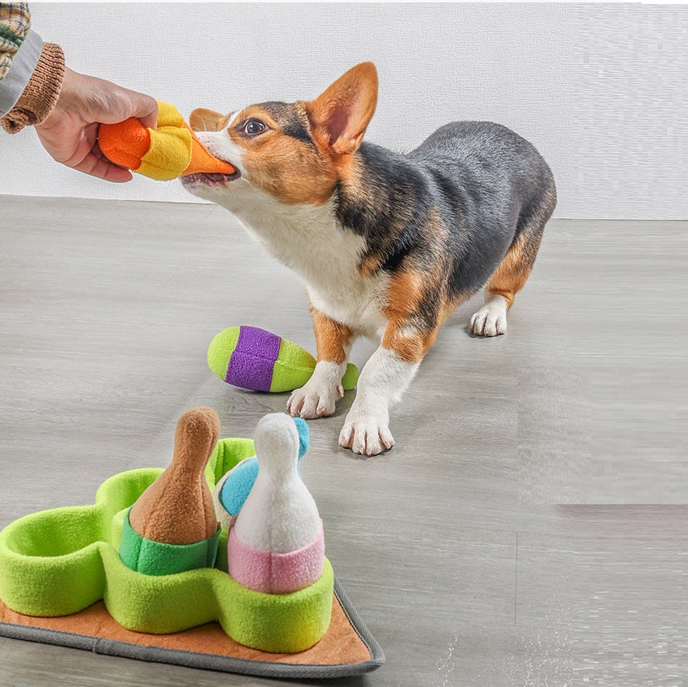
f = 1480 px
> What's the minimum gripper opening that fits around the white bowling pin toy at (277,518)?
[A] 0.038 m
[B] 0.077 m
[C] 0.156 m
[B] 0.077 m
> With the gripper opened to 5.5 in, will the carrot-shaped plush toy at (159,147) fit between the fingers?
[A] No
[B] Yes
[B] Yes
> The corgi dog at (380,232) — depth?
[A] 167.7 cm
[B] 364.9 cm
[A] 167.7 cm
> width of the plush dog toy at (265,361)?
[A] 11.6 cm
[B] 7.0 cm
[B] 7.0 cm
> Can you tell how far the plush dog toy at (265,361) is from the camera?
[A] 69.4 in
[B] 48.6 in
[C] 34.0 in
[A] 69.4 in
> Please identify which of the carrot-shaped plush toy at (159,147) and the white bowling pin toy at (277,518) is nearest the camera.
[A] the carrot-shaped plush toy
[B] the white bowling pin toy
[B] the white bowling pin toy
